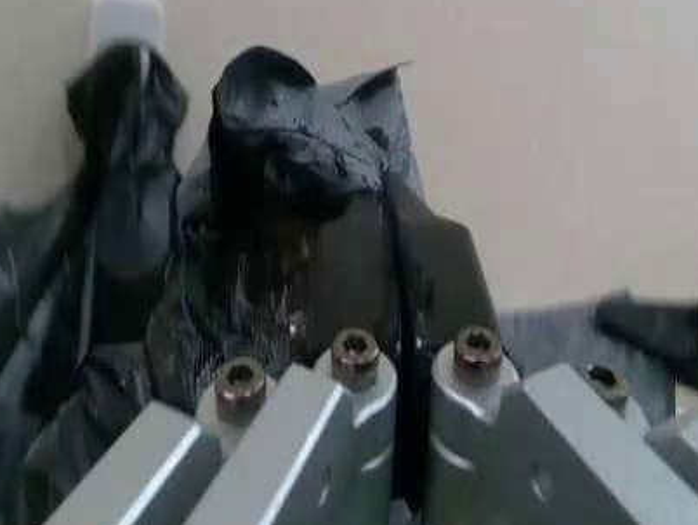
| depth of the surface at x=681, y=82 (m) | 0.981 |
| the surface at x=139, y=120 distance from viewpoint (m) | 0.364 |
| the surface at x=686, y=153 distance from viewpoint (m) | 1.056 |
| nearer item, the surface at x=110, y=249 vs the surface at x=487, y=145 | surface at x=110, y=249 |
| larger camera distance the surface at x=26, y=353 or the surface at x=586, y=120 | surface at x=586, y=120 |
